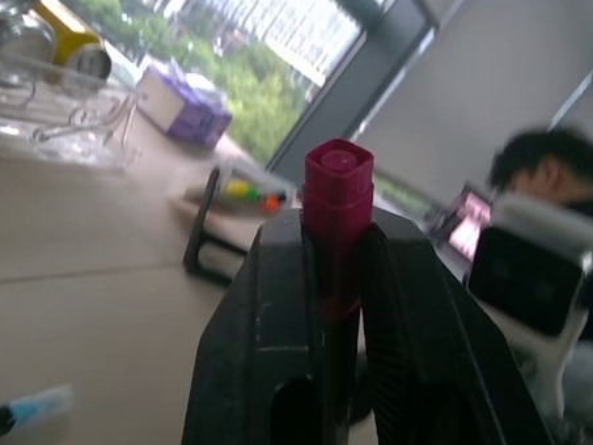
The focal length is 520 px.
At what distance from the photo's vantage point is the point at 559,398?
211 millimetres

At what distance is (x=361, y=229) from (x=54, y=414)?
8.29 inches

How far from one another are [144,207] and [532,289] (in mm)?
371

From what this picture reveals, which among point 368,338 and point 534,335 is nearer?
point 368,338

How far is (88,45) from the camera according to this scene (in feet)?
1.398

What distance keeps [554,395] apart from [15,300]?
0.267 meters

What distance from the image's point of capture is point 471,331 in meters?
0.068

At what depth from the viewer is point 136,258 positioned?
0.403 meters

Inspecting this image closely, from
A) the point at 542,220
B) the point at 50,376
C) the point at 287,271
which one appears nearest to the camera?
the point at 287,271

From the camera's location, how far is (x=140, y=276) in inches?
15.20

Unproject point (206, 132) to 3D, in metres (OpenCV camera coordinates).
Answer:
(-0.128, -0.128, 0.726)

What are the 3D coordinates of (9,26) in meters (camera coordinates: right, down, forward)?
(-0.196, -0.134, 0.338)

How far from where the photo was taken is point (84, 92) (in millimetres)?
426

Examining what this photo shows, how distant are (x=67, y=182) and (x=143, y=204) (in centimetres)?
7.7

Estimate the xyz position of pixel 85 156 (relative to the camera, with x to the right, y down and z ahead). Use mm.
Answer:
(-195, -61, 470)

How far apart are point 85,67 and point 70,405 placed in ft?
0.966

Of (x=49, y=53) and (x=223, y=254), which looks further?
(x=223, y=254)

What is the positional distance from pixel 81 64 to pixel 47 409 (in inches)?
11.73

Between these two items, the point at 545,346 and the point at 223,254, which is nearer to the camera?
the point at 545,346

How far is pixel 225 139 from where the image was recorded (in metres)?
0.865

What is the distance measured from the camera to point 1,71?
36.0 centimetres

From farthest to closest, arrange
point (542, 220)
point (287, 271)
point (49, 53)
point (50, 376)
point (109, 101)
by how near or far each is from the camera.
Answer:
point (109, 101), point (49, 53), point (50, 376), point (542, 220), point (287, 271)

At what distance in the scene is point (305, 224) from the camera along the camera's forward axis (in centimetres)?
8.9
